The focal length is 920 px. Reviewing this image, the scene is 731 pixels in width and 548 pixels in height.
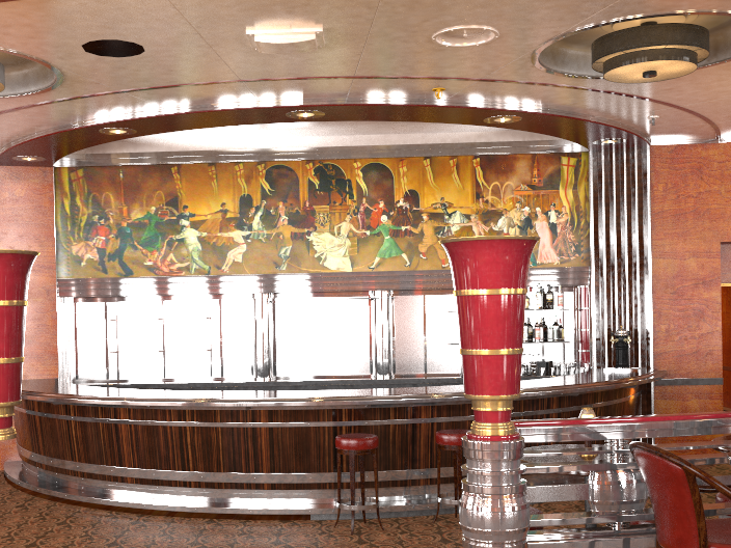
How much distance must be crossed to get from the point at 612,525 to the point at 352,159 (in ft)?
24.2

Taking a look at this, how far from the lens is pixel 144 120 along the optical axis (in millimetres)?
8407

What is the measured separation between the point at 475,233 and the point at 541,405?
293cm

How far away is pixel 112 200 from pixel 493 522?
8354 mm

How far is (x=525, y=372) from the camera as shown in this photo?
1063cm

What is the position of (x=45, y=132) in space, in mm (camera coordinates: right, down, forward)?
(-3136, -1388, 8952)

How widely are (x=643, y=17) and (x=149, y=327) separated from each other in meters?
6.95

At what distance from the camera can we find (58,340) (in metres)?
10.7

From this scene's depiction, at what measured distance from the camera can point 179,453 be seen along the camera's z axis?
8.00 m

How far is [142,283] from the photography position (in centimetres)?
1076

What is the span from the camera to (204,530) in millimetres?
7327

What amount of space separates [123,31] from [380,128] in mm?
4775

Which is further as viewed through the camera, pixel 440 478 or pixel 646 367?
pixel 646 367

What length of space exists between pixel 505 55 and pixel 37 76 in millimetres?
3691

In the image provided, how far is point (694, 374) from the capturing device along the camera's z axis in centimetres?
1049

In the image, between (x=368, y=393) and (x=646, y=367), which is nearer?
(x=368, y=393)

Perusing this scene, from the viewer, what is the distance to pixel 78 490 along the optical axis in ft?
28.2

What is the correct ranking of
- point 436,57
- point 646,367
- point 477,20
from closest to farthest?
point 477,20
point 436,57
point 646,367

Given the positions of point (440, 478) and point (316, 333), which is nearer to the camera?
point (440, 478)

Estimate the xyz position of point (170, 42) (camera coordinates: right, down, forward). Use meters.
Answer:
(-1.32, -1.57, 6.26)

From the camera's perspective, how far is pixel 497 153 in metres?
10.8

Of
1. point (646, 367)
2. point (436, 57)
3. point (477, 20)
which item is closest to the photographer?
point (477, 20)

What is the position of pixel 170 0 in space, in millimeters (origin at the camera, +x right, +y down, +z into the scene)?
(-1145, -1604, 5447)
